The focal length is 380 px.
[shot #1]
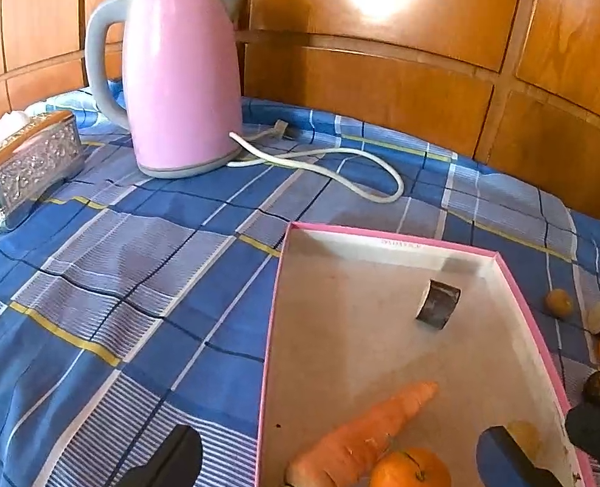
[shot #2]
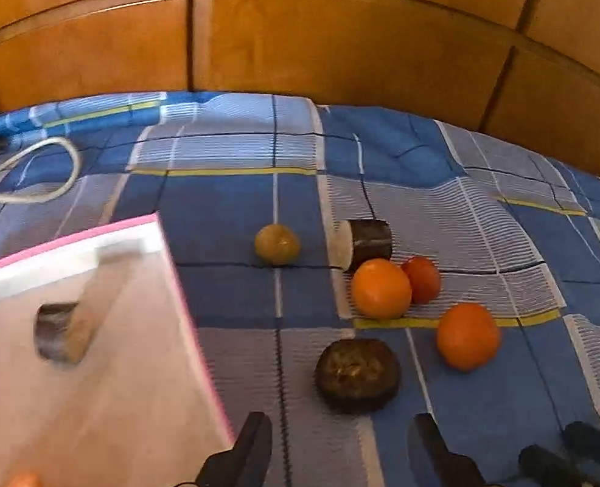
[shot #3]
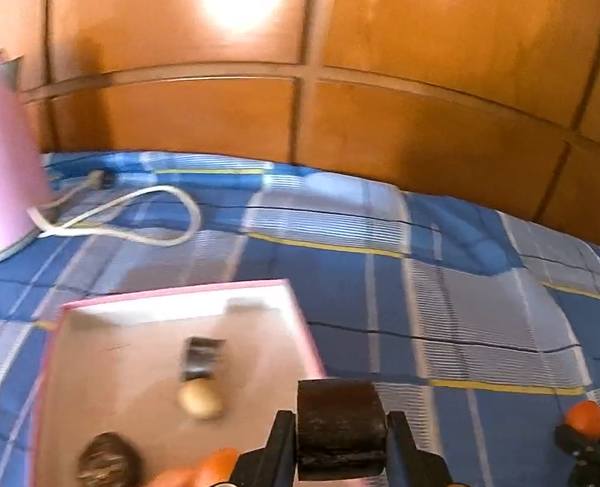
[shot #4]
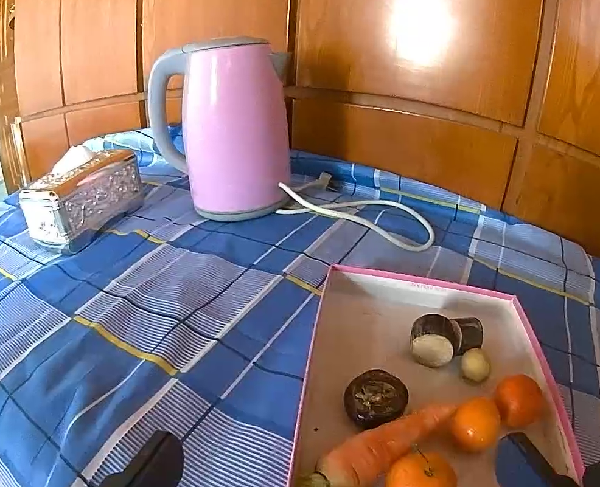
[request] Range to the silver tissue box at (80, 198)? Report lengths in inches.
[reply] Approx. 17.6 inches
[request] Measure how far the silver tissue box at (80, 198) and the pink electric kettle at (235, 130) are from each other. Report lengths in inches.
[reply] Approx. 8.9 inches
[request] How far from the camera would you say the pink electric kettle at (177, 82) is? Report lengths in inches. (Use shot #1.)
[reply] Approx. 14.8 inches
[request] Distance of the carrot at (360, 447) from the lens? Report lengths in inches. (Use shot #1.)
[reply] Approx. 6.1 inches
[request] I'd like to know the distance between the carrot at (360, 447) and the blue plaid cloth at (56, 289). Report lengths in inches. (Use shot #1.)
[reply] Approx. 11.0 inches
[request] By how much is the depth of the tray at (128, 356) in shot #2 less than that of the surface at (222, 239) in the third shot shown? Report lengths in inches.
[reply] 7.9 inches
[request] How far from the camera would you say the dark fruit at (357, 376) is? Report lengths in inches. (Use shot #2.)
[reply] Approx. 6.7 inches
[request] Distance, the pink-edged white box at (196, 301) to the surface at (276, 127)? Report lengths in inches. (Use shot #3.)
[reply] Approx. 11.2 inches
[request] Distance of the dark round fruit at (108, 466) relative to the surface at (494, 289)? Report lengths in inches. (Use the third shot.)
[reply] Approx. 15.1 inches
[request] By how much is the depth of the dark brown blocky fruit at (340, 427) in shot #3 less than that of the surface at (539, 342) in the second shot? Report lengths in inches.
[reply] 4.9 inches
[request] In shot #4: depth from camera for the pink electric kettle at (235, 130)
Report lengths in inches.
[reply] Approx. 17.8 inches
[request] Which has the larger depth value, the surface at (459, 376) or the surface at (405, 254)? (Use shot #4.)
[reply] The surface at (405, 254)
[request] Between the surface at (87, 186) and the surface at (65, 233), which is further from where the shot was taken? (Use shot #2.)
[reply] The surface at (87, 186)
